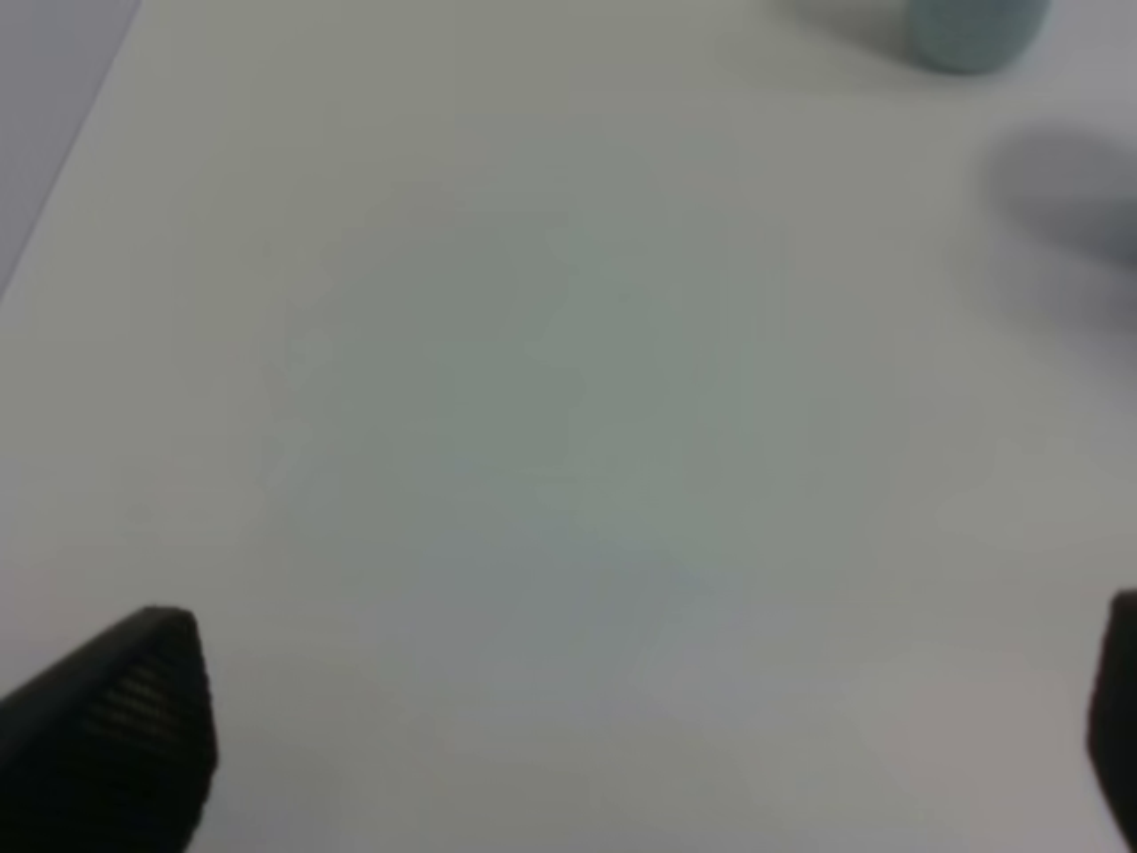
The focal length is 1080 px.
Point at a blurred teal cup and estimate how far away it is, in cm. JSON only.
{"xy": [969, 31], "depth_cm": 48.3}
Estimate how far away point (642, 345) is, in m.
0.421
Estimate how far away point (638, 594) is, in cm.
35.3
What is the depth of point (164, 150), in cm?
51.6
